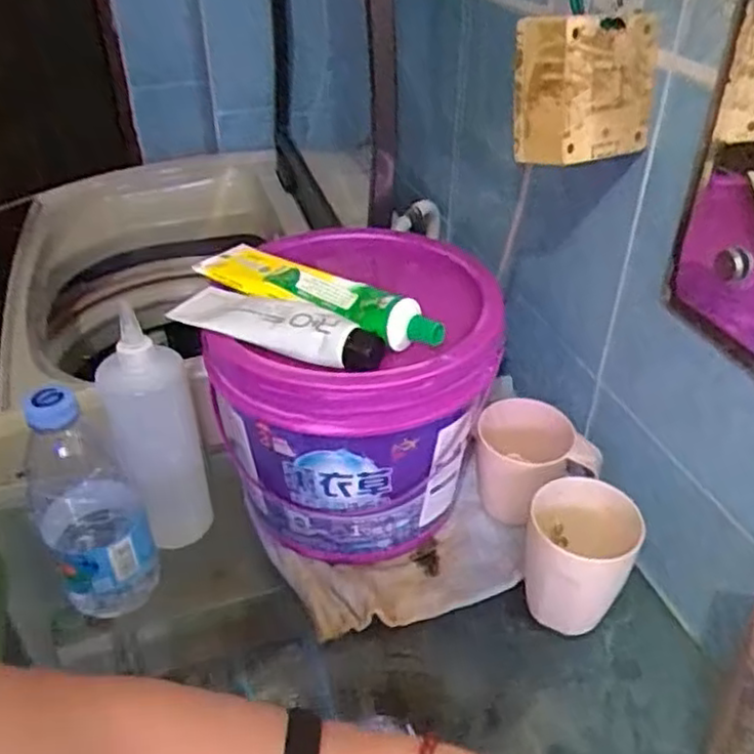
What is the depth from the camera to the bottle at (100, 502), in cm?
52.2
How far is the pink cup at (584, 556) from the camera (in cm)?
53.9
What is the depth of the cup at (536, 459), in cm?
61.3
